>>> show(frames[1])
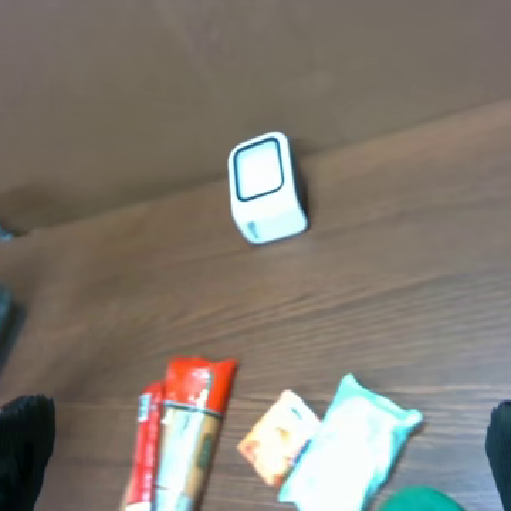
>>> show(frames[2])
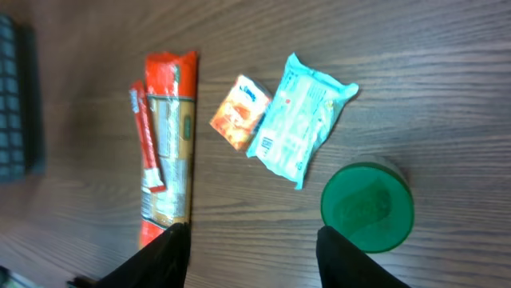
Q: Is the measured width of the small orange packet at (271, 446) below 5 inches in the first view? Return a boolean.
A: True
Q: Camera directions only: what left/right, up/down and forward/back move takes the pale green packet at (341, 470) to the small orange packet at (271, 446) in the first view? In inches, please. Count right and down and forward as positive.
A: (-2.3, -0.2, 1.4)
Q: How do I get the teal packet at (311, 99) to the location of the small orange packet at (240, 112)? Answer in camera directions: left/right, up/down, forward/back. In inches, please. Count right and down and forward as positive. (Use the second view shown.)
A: (-2.9, 0.4, 1.5)
